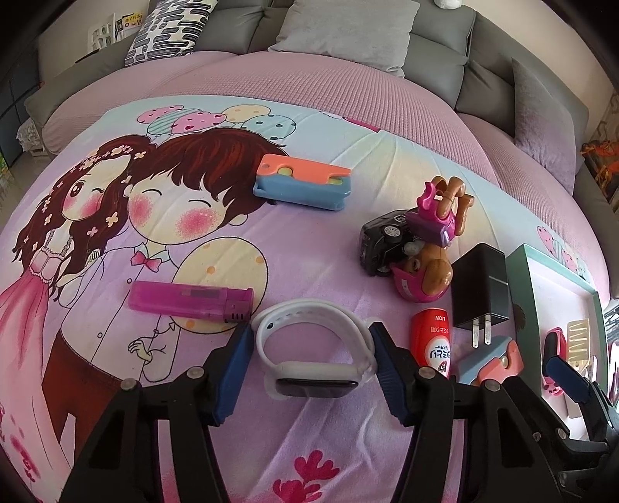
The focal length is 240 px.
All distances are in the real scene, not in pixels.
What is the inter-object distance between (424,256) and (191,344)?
142 millimetres

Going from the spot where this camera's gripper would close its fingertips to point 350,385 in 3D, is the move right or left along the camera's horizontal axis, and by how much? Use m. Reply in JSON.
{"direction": "right", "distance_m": 0.018}

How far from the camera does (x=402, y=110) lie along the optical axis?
324mm

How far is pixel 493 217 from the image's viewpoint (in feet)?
0.681

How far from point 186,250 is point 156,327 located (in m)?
0.054

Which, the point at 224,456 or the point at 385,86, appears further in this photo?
the point at 385,86

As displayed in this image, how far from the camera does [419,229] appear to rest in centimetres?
12.4

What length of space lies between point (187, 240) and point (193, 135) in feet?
0.433

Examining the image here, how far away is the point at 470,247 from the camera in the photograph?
0.587 ft

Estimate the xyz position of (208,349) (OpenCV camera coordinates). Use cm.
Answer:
(-5.4, 4.5, 11.6)

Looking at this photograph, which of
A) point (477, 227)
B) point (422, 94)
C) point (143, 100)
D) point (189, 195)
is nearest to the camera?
point (189, 195)

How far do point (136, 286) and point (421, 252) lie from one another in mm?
174

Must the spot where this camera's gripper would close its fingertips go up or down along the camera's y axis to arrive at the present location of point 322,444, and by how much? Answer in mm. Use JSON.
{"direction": "down", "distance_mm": 57}

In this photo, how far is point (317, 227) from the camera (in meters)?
0.162

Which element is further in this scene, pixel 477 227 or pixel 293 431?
pixel 477 227

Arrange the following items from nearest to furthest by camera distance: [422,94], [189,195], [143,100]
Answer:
[189,195]
[143,100]
[422,94]

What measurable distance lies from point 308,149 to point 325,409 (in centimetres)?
20.9

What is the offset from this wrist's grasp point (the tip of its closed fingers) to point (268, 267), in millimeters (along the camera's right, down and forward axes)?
(-24, -34, 13)

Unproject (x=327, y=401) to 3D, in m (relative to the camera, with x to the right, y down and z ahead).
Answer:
(0.010, 0.071, 0.111)

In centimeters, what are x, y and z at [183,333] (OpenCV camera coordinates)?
(-7.1, 3.8, 11.7)

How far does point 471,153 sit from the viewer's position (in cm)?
31.5

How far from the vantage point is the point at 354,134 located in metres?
0.236

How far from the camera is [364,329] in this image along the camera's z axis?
0.112 metres

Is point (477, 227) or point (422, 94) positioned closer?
point (477, 227)

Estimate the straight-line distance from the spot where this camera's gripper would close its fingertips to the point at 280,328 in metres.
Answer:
0.015

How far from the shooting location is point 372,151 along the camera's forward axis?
0.220 m

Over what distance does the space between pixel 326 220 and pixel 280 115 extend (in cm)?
16.7
